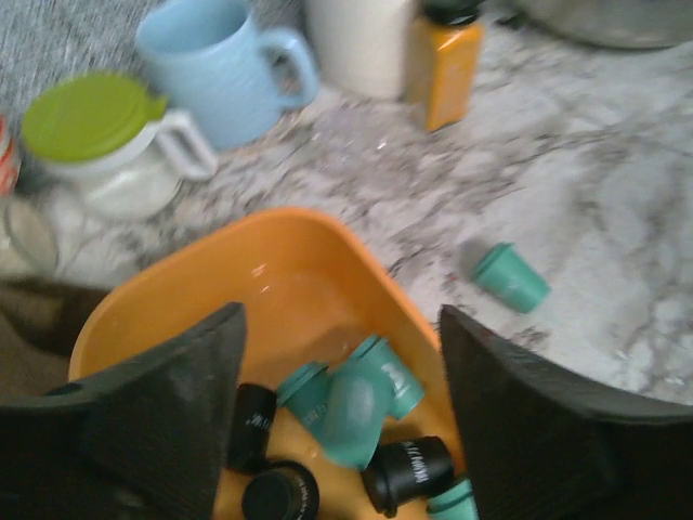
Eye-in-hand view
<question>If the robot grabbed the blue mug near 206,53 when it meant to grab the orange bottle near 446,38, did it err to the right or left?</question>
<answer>Left</answer>
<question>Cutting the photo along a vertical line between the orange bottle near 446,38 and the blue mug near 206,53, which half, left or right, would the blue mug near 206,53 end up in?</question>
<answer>Left</answer>
